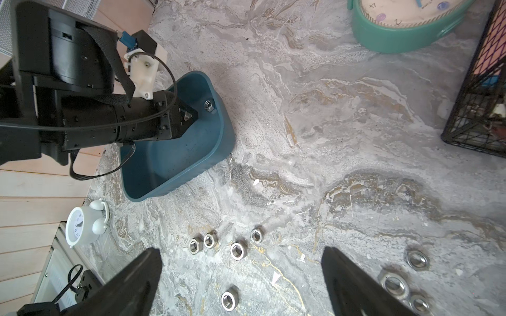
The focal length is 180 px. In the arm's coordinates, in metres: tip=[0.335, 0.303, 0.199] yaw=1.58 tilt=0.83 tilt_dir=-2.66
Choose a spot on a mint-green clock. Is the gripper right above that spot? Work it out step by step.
Mint-green clock: at (392, 25)
Where the gripper would land: (300, 224)
Error right in the image ≈ 0.135 m
Error up in the image ≈ 0.230 m
Image right, in the arm's axes = (cos(yaw), sin(yaw)) = (cos(1.58), sin(1.58)) = (-0.009, 1.000)
Image up, in the arm's axes = (-sin(yaw), cos(yaw)) = (-1.000, -0.009)
Move = error right × image right + error up × image up = 0.135 × (-0.009, 1.000) + 0.230 × (-1.000, -0.009) = (-0.231, 0.133) m
Target = tip + move = (0.335, 0.303) + (-0.231, 0.133) = (0.104, 0.436) m
Distance to move = √((-0.231)² + 0.133²) = 0.267 m
Lined up (within 0.02 m)? 0.267 ≥ 0.02, so no
